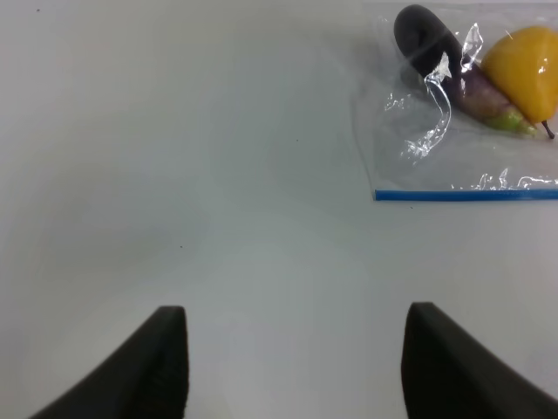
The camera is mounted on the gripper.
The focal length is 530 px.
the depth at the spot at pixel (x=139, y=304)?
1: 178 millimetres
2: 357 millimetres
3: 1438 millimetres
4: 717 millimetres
2: 357 millimetres
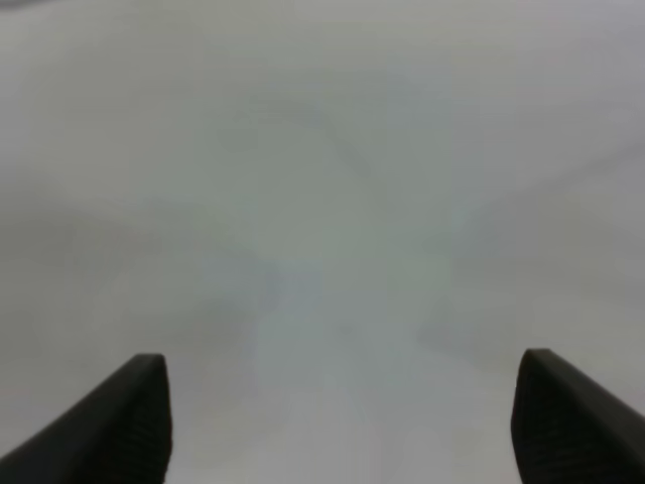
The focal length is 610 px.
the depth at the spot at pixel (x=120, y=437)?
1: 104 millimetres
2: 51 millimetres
1: 104 millimetres
